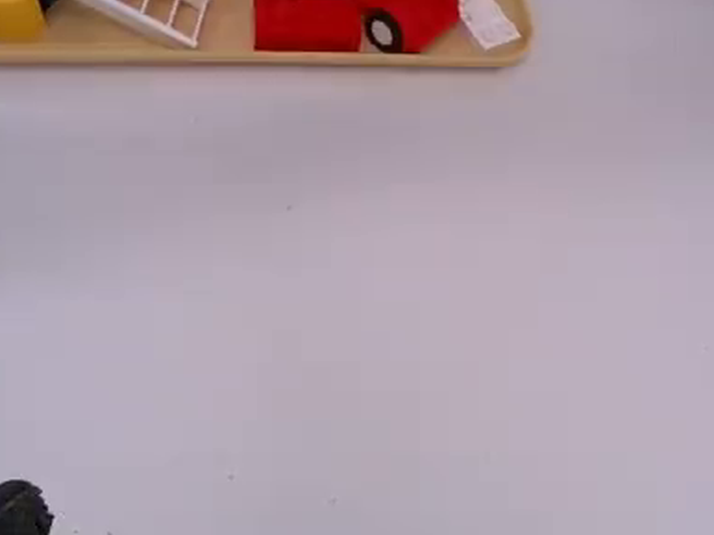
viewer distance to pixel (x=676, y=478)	381 mm
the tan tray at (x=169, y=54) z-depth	417 mm
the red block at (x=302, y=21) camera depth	431 mm
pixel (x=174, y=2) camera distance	428 mm
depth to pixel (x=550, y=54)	489 mm
